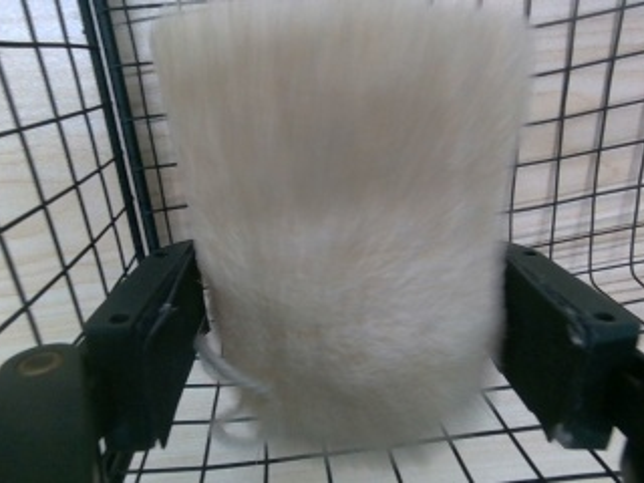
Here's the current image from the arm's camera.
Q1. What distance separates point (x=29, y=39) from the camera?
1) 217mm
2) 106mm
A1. 2

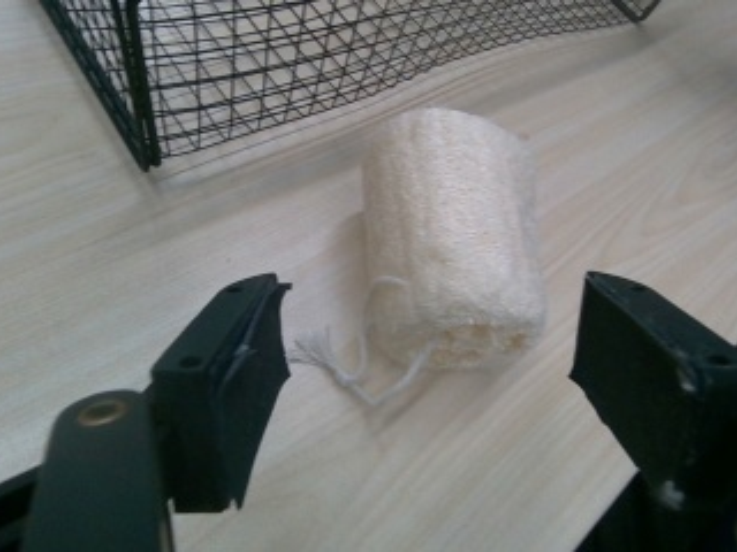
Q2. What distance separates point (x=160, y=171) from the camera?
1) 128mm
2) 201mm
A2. 2

